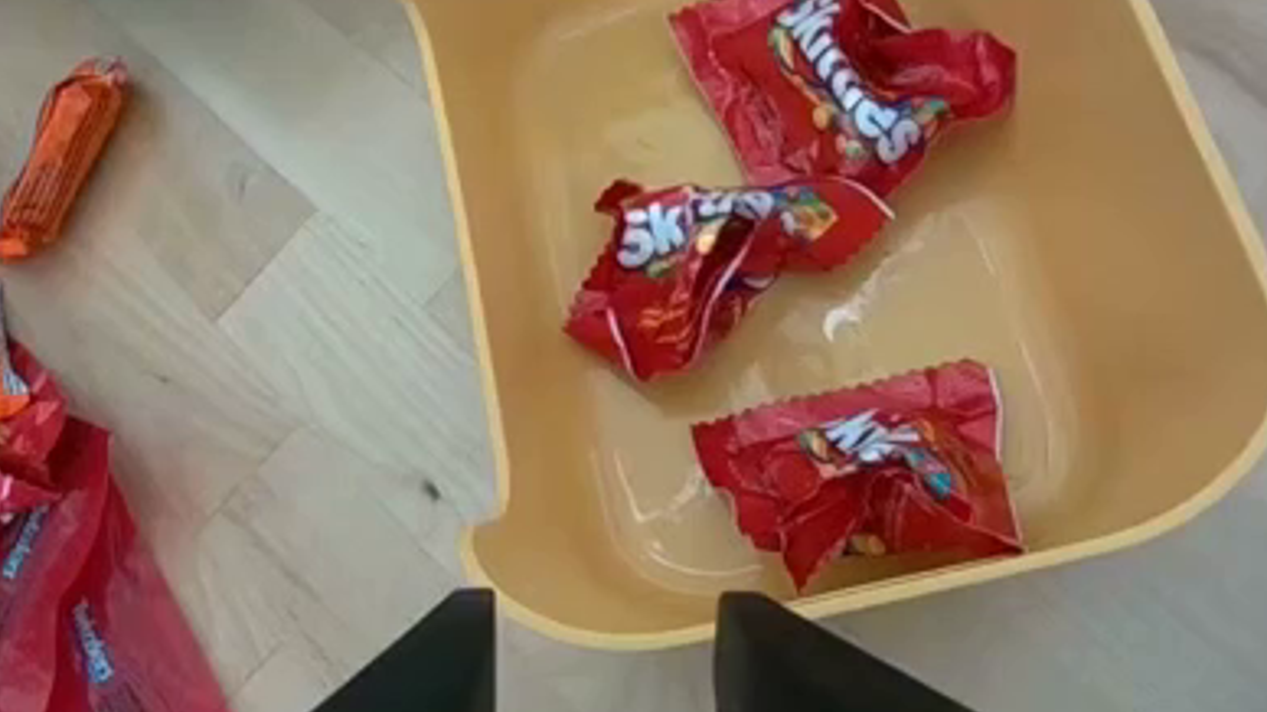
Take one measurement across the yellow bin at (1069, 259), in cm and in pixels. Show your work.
Real size ≈ 14.6 cm
Opposite edges: (461, 257), (1207, 130)
Size in the image = √((1207 − 461)² + (257 − 130)²) = 757 px
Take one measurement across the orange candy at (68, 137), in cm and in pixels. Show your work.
Real size ≈ 7.4 cm
Opposite edges: (7, 260), (108, 59)
Size in the image = √((108 − 7)² + (260 − 59)²) = 225 px
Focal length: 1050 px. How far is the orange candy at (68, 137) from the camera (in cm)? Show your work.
Depth = focal length × real size / size in the image = 1050 × 7.4 / 225 = 34.5 cm
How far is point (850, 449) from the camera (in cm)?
22.9
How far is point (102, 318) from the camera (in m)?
0.34
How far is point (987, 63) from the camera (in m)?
0.24
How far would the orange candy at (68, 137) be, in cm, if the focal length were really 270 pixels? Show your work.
Depth = focal length × real size / size in the image = 270 × 7.4 / 225 = 8.9 cm
